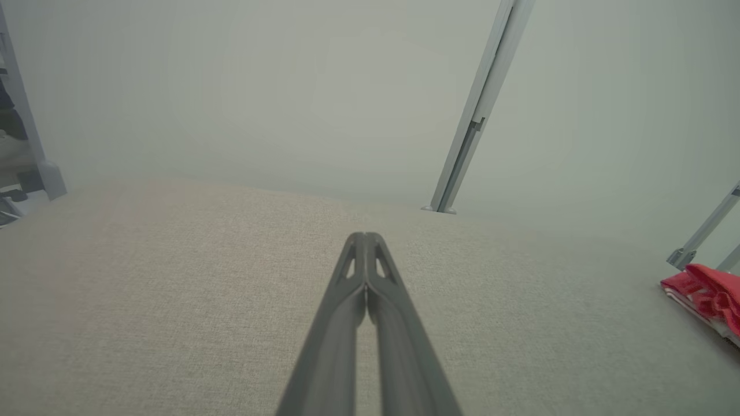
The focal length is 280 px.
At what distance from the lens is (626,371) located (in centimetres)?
27.7

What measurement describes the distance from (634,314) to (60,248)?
0.680 meters

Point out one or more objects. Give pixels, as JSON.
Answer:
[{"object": "garment", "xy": [709, 297]}]

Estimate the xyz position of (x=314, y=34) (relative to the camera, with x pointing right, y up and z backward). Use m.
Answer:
(-0.119, 0.397, -0.595)

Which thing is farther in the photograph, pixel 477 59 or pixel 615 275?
pixel 477 59

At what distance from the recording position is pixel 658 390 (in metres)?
0.267

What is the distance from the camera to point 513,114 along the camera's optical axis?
731mm

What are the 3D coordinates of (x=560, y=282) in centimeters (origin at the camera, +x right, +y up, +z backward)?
(26.3, -8.7, -38.6)

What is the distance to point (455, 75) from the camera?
0.669 m

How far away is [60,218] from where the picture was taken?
31.1 cm

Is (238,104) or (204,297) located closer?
(204,297)

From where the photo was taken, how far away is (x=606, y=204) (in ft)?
2.961

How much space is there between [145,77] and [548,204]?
111.9 centimetres

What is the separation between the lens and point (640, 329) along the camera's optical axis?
339 millimetres

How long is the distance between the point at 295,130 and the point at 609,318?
0.684 m

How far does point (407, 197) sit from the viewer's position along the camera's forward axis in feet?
2.688

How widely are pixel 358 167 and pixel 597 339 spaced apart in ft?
1.967
